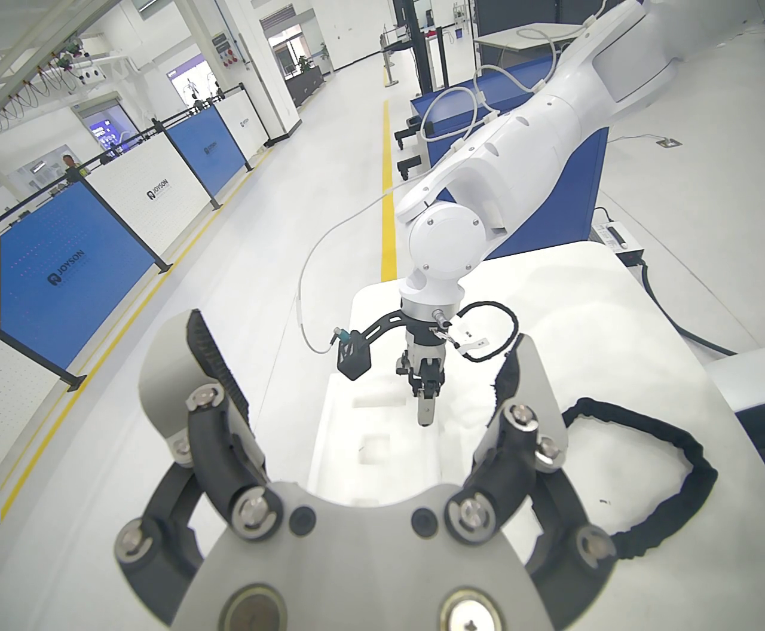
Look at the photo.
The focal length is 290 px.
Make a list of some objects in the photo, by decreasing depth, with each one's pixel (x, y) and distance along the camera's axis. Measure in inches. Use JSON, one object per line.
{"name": "wall display screen", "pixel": [193, 79], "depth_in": 196.4}
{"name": "wall display screen", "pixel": [111, 125], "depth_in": 184.1}
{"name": "white partition panel", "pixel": [236, 110], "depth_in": 177.9}
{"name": "blue partition panel", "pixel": [204, 138], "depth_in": 151.8}
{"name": "white partition panel", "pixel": [150, 186], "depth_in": 119.6}
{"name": "white table", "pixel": [510, 39], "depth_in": 75.6}
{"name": "white power supply box", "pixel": [613, 235], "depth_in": 50.5}
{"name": "blue partition panel", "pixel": [566, 215], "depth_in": 45.2}
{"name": "white table", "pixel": [596, 333], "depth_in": 19.1}

